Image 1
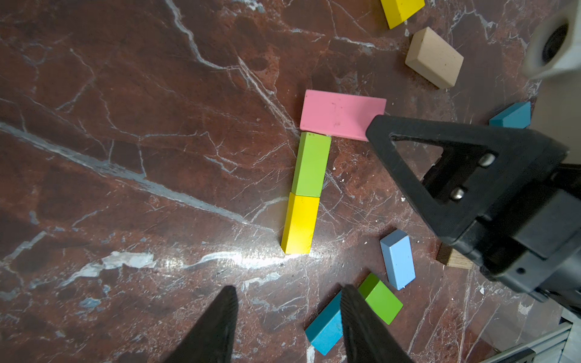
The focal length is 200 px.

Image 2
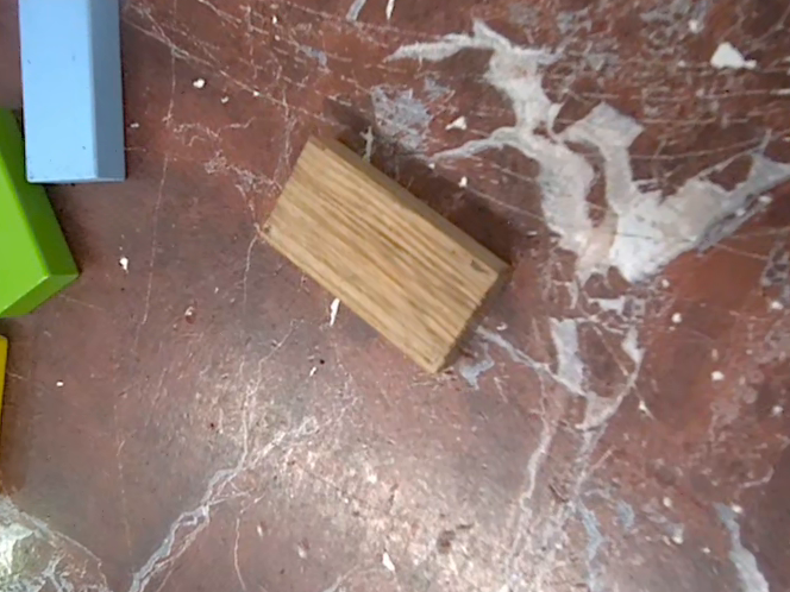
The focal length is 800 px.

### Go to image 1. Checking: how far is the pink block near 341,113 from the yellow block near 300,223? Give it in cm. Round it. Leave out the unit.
9

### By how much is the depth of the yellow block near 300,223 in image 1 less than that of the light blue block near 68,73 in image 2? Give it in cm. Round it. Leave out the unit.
7

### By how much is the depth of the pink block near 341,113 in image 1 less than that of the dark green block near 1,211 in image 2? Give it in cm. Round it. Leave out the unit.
11

